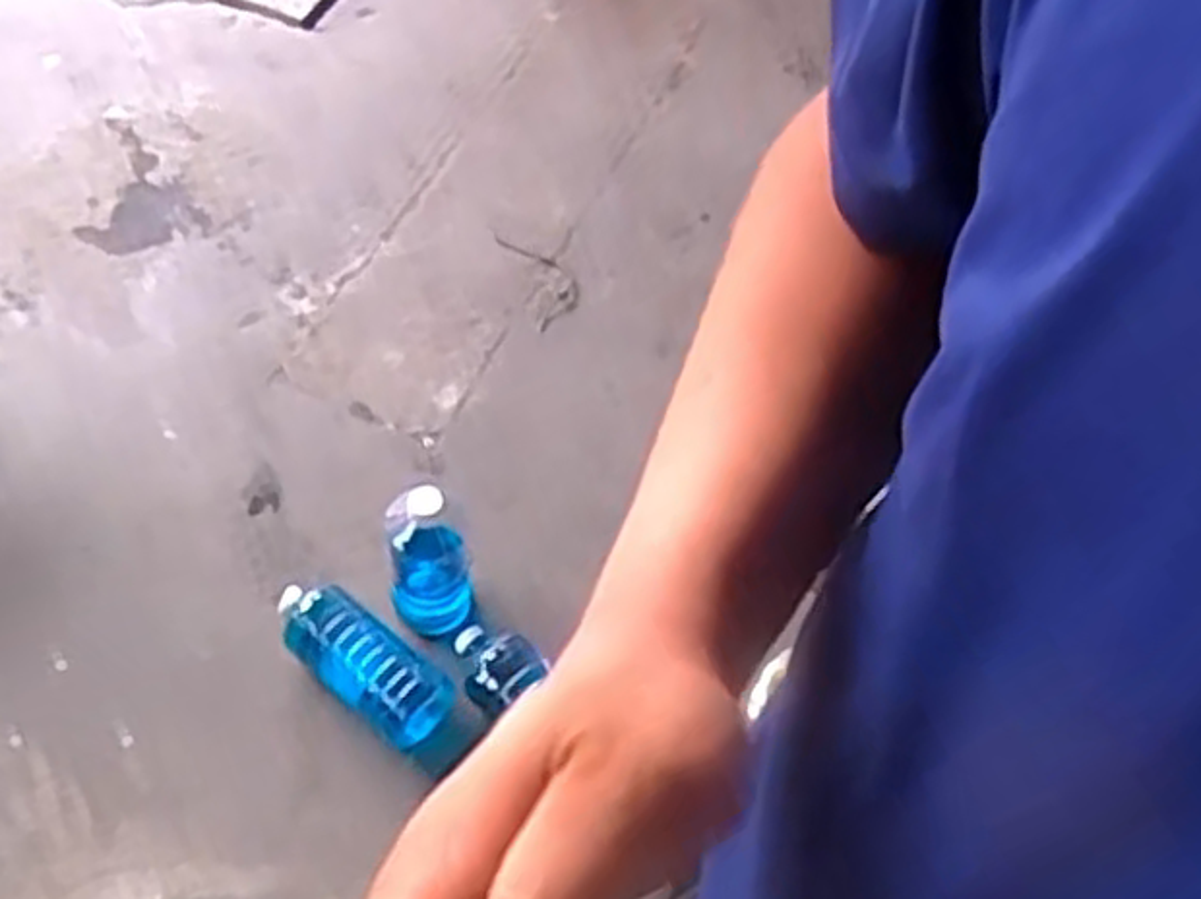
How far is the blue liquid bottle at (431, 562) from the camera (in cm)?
145.6
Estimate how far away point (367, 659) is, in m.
1.431
